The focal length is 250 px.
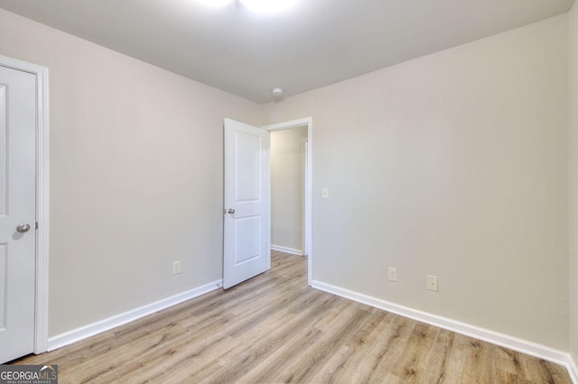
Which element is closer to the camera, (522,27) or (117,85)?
(522,27)

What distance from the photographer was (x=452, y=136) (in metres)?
2.08

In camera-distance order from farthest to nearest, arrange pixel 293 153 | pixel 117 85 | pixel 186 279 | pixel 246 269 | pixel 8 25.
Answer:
pixel 293 153, pixel 246 269, pixel 186 279, pixel 117 85, pixel 8 25

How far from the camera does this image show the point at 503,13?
1677 millimetres

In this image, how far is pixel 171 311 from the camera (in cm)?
241

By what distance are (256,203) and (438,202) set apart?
208 centimetres

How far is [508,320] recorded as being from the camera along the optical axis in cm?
187

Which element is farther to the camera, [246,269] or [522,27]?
[246,269]

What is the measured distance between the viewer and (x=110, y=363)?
1.69 m

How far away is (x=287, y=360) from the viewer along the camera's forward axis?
1.73 meters

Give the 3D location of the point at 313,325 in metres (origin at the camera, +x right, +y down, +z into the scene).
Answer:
(0.21, 1.16, 2.16)

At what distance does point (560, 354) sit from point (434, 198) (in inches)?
50.4

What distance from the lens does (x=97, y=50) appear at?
2.03 metres

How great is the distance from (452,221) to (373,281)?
37.3 inches

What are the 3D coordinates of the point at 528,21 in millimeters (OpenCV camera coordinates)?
(1677, -1197, 1748)

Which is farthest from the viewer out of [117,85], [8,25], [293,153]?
[293,153]

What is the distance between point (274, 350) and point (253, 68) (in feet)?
8.03

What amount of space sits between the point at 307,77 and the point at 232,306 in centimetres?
247

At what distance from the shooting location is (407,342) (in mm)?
1925

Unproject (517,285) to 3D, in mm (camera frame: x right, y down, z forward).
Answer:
(1688, 689, 1843)

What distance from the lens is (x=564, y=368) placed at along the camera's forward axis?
5.40ft

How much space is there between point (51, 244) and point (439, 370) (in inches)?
111

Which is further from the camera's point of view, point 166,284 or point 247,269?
point 247,269
